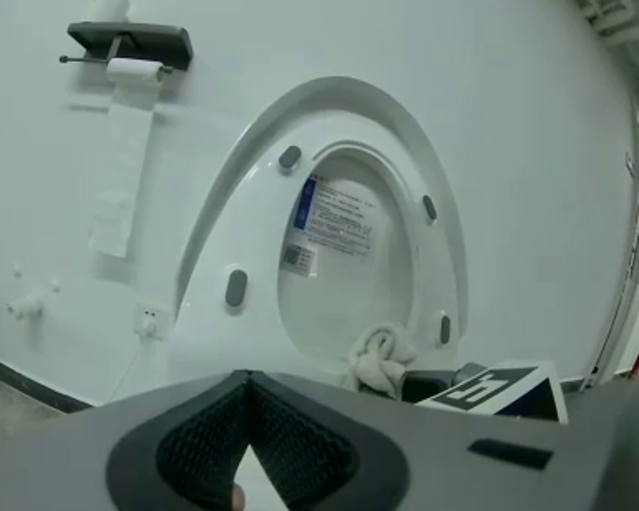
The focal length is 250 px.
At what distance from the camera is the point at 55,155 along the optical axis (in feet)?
1.155

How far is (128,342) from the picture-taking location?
1.586 feet

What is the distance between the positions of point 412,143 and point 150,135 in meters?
0.526

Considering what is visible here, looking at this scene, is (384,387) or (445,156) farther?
(445,156)

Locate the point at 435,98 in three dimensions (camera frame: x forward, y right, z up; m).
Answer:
(0.599, 0.321, 0.397)

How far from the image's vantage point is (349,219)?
399 mm

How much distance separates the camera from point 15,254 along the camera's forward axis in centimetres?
34.9

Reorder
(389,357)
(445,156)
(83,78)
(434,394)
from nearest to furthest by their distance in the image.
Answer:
(434,394), (389,357), (83,78), (445,156)

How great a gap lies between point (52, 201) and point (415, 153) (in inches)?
31.44

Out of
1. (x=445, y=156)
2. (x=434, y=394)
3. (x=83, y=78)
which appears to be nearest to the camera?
(x=434, y=394)

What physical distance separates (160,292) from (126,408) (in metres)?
0.522

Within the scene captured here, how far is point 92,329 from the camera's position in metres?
0.450

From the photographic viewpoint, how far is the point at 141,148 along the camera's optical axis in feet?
1.250

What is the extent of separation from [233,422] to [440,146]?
28.67 inches

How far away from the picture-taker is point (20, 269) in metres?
0.360

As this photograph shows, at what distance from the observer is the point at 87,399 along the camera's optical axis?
1.546 ft

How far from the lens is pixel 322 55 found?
1.636 ft

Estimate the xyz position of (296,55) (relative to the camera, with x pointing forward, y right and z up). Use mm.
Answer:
(482, -26, 450)

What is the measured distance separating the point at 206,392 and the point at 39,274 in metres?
0.723

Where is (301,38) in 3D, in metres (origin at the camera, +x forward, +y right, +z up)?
(0.478, -0.011, 0.497)

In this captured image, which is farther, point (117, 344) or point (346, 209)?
point (117, 344)

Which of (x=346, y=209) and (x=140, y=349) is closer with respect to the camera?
(x=346, y=209)

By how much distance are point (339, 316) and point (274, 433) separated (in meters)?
0.305
